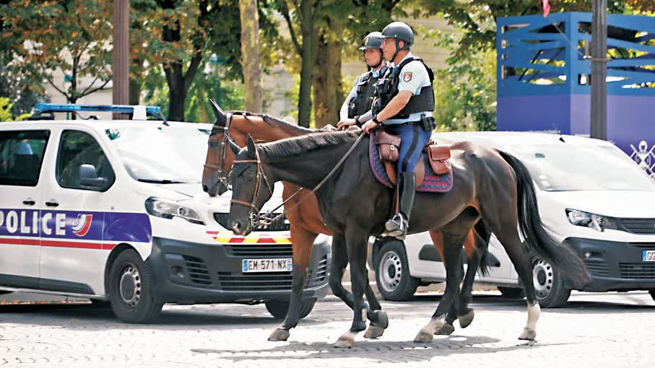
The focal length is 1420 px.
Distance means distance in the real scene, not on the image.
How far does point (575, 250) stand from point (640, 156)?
33.8 feet

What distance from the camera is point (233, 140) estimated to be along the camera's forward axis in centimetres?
1226

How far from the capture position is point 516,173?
12328 millimetres

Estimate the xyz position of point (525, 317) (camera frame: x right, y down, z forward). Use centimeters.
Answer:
(189, 127, 1356)

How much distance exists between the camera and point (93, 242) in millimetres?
13086

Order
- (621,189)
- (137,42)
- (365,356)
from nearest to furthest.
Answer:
(365,356)
(621,189)
(137,42)

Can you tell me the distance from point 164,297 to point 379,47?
114 inches

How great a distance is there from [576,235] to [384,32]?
397 centimetres

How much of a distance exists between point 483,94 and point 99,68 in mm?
29414

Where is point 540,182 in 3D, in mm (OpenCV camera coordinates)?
(2243, -11, 14977)

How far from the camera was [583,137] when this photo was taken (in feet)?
53.9

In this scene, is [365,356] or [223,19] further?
[223,19]

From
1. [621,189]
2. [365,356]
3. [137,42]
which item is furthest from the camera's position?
[137,42]

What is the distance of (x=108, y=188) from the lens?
515 inches

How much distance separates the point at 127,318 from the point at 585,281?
4170 millimetres

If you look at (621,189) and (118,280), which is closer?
(118,280)

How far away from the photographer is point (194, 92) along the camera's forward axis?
172 ft

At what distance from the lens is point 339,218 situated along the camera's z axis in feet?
36.3

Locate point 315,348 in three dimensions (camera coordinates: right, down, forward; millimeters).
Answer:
(-93, 1244, 10719)

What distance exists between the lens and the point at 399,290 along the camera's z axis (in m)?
16.2

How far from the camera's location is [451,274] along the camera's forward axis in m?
12.2

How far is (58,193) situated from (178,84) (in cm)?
2105

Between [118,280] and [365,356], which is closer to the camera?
[365,356]
